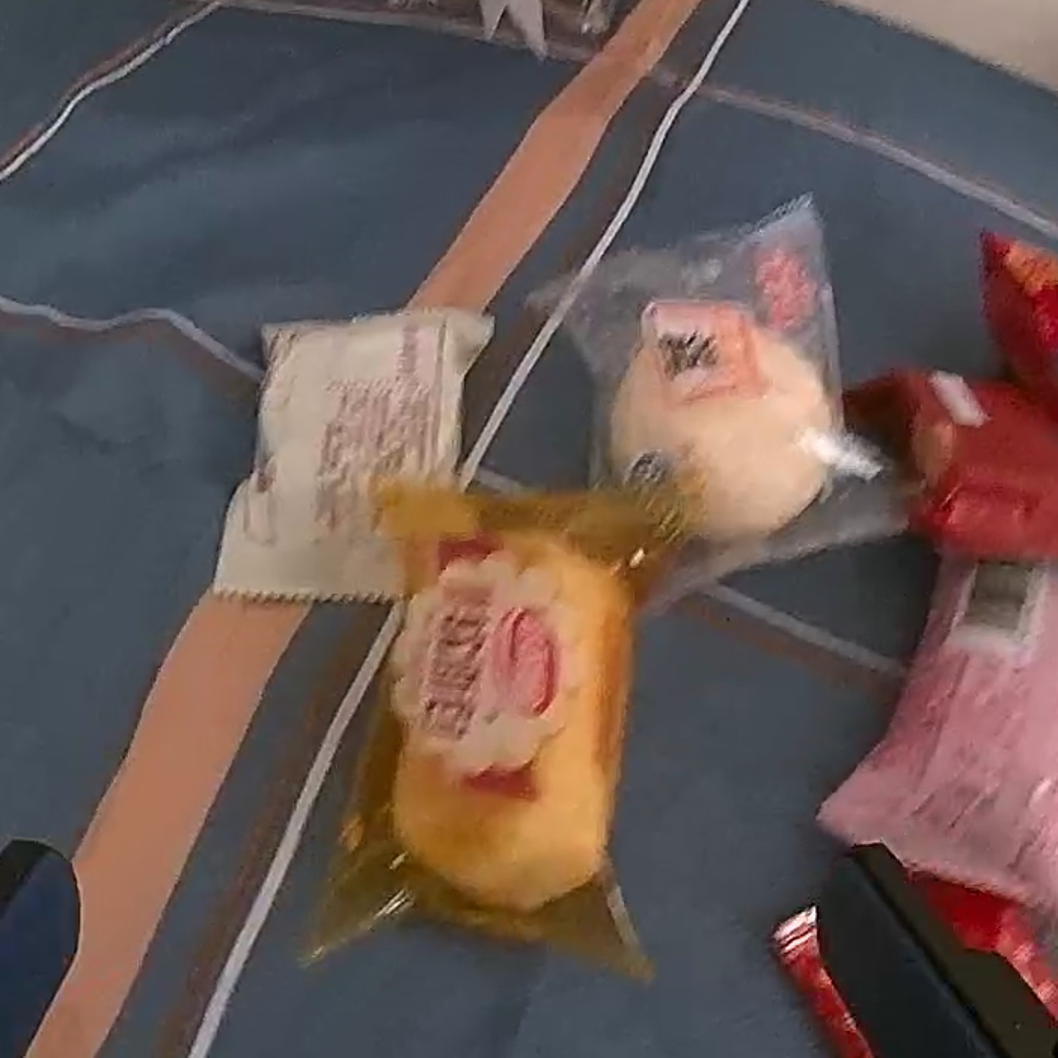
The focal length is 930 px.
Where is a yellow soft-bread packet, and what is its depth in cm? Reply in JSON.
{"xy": [492, 757], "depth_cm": 16.1}
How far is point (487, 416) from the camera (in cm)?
24.8
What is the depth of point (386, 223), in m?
0.286
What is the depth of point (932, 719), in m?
0.176
